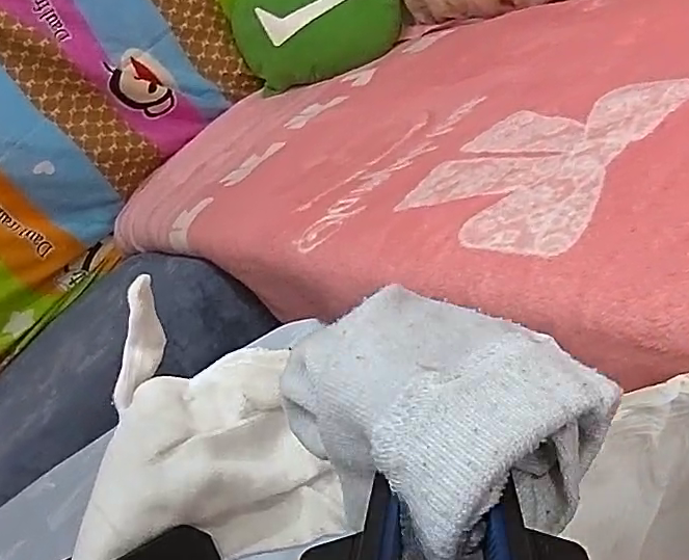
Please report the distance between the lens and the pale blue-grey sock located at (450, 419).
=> 4 in
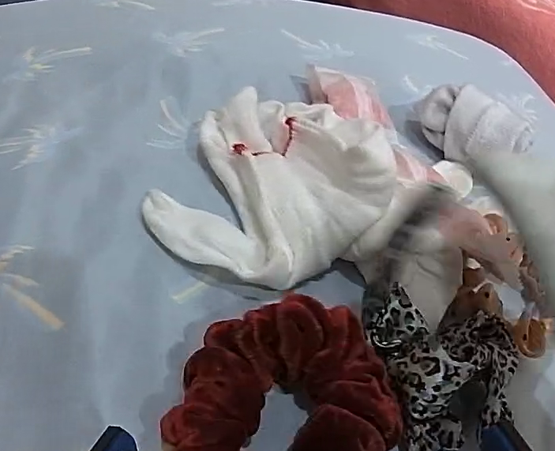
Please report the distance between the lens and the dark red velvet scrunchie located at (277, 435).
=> 6 in
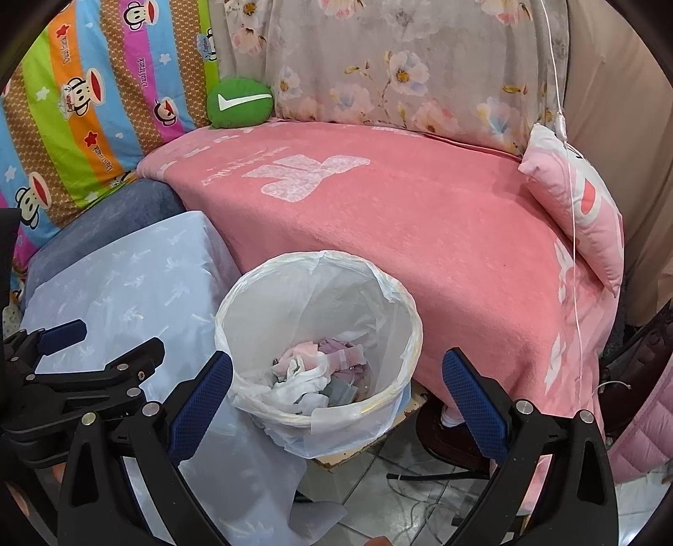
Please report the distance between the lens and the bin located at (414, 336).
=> 11 in
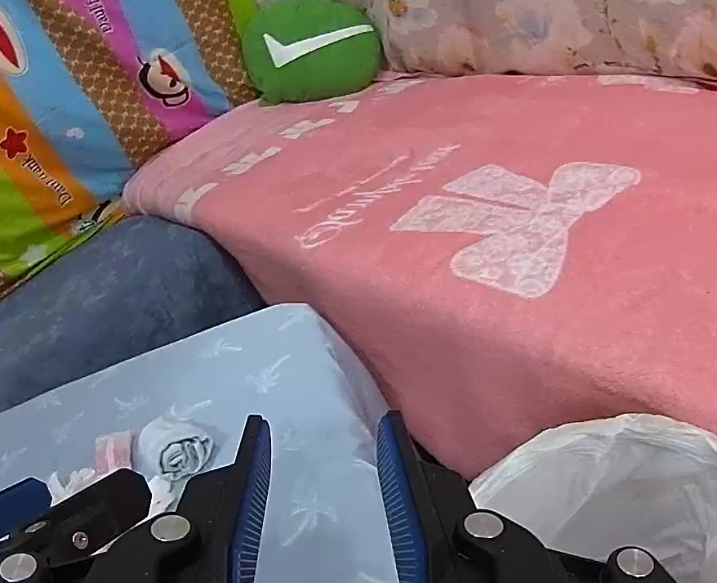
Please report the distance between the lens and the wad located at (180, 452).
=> 15 in
